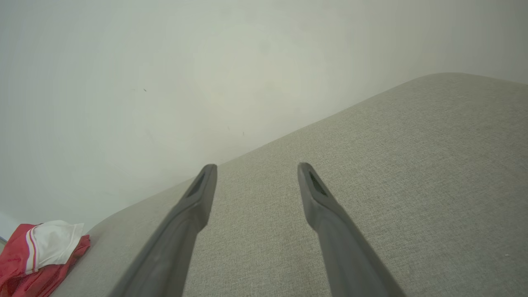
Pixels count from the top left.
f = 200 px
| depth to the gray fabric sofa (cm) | 21.1 |
